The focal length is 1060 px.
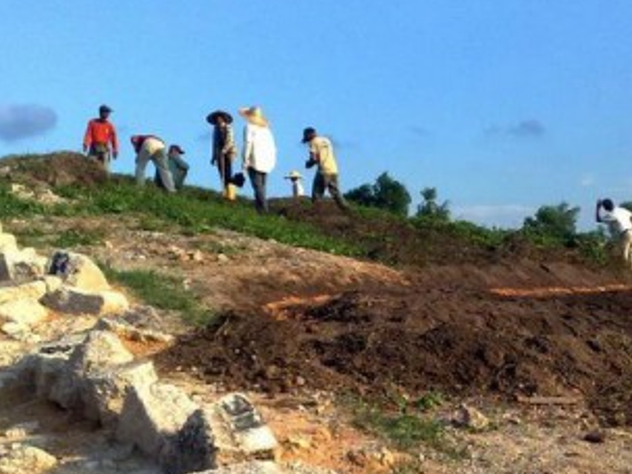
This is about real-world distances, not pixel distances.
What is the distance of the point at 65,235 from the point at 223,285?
2.47 metres

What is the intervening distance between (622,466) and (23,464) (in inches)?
122

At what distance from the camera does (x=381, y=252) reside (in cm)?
1426

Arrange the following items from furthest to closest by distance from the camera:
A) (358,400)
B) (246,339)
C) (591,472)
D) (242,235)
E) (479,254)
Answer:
(479,254)
(242,235)
(246,339)
(358,400)
(591,472)

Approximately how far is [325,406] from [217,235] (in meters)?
5.92

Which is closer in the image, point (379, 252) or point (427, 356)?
point (427, 356)

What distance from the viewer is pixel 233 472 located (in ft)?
15.4

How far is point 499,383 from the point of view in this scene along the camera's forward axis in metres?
6.91

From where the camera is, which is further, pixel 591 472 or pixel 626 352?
pixel 626 352

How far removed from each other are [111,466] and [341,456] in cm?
116

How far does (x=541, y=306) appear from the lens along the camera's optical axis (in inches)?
363

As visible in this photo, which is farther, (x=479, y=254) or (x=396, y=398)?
(x=479, y=254)

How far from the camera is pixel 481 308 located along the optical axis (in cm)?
860

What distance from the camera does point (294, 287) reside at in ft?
33.8

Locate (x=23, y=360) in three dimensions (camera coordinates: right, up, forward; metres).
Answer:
(-1.88, -0.81, 7.03)

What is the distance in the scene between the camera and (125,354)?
257 inches

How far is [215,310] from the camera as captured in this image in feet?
29.5

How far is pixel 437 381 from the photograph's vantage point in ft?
22.7

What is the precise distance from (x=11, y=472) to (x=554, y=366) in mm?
3743

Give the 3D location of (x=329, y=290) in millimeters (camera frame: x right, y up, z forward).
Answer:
(137, -531, 10603)

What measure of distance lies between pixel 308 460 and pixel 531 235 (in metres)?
13.5

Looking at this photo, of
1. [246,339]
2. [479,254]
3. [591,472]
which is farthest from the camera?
[479,254]

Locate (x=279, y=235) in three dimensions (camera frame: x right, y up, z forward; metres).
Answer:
(-0.43, 0.01, 12.97)
